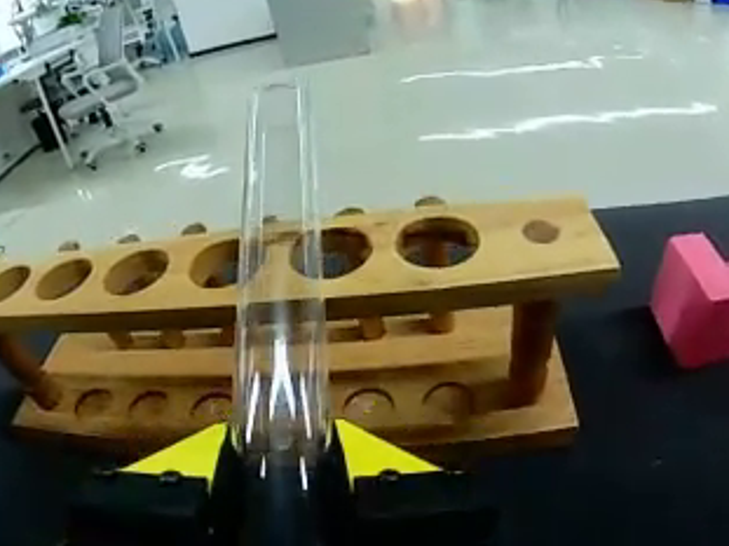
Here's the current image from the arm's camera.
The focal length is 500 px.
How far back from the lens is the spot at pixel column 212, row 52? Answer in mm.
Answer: Looks like 4577 millimeters.
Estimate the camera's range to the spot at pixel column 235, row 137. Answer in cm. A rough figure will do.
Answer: It's about 262 centimeters away.
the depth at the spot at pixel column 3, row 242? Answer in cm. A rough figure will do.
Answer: 209 centimeters.
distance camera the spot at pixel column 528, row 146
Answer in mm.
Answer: The depth is 2120 millimeters.
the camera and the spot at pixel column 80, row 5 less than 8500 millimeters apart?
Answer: yes
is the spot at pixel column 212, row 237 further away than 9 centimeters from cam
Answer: yes
